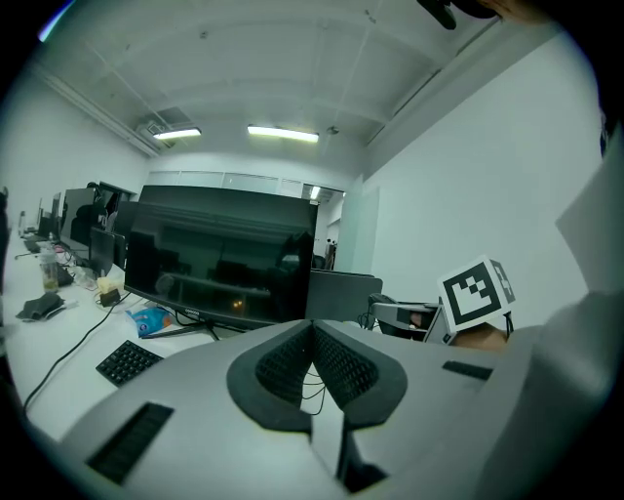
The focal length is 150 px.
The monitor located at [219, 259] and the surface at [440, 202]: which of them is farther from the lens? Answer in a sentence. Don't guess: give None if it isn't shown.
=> Of the monitor located at [219, 259] and the surface at [440, 202], the one sitting further away is the surface at [440, 202].
